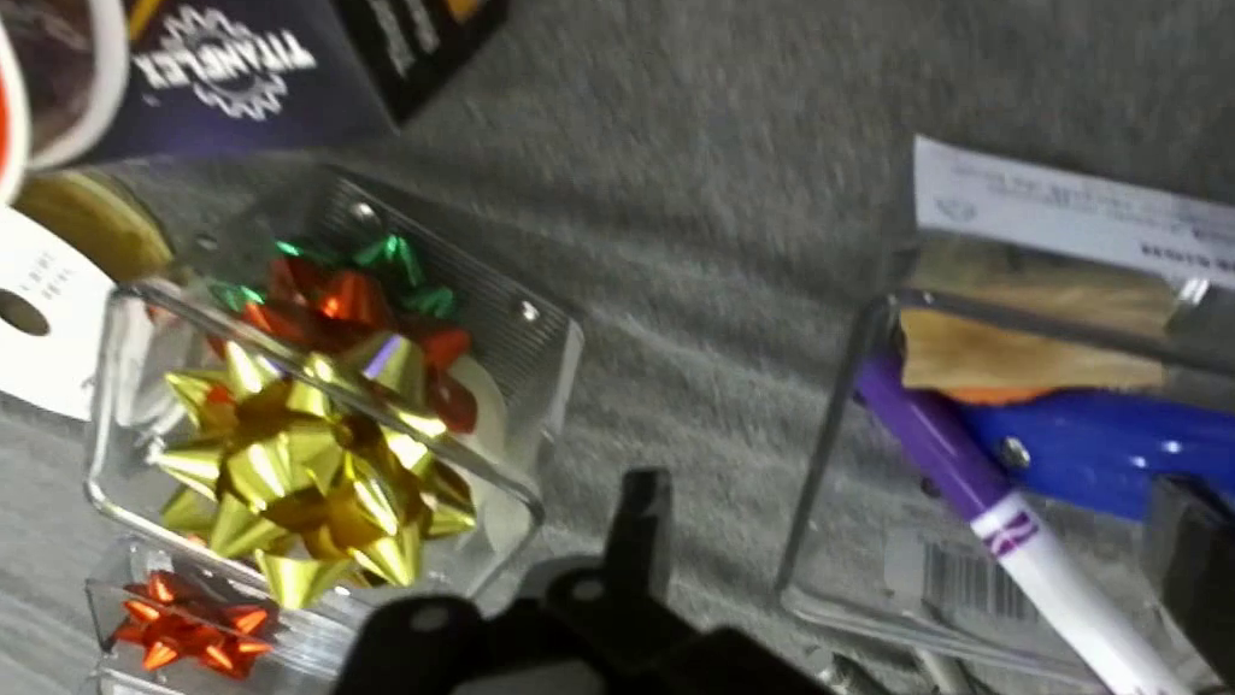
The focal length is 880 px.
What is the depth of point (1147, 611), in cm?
23.0
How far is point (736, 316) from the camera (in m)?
0.271
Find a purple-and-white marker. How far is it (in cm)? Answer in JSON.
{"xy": [916, 413], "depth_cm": 20.6}
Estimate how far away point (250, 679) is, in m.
0.442
